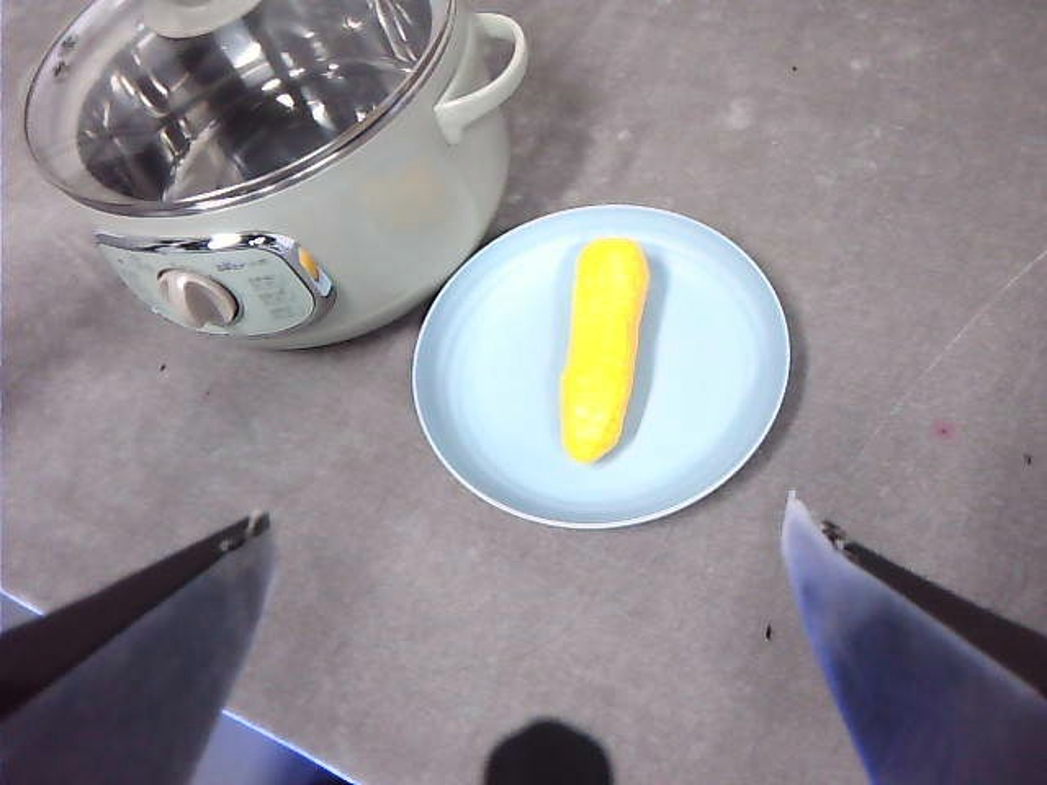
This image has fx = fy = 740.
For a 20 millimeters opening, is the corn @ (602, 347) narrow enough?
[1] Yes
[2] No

[2]

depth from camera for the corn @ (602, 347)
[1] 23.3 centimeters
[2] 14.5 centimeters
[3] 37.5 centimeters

[3]

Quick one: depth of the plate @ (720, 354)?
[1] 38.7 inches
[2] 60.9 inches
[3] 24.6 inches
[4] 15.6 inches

[4]

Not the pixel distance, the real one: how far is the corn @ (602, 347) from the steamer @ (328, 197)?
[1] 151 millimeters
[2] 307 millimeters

[1]

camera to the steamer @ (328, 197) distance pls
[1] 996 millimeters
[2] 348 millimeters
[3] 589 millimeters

[2]

